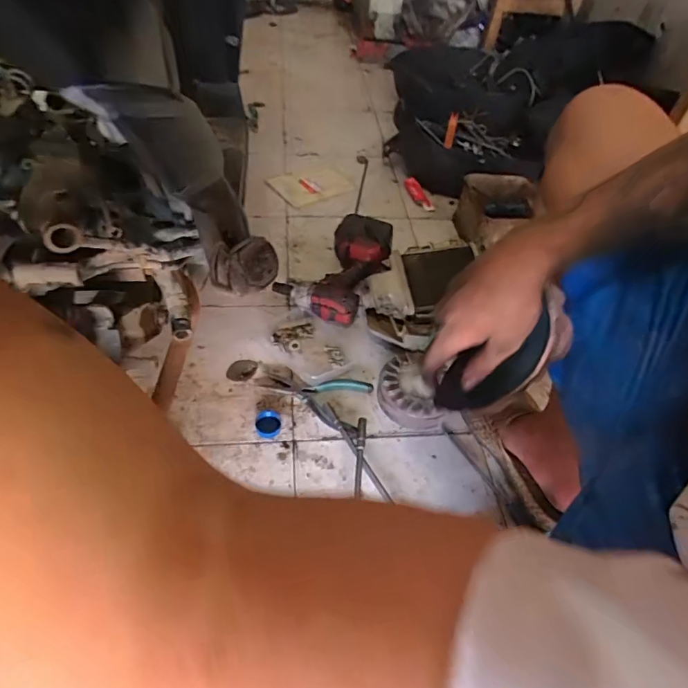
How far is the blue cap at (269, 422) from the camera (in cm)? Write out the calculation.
Edges: (267, 410), (267, 438)
Physical span: about 4.4 cm
Span in the image = 438 - 410 = 28 px
Focal length: about 470 px
Distance = focal length * physical span / span in the image = 470 * 4.4 / 28 = 73.9 cm
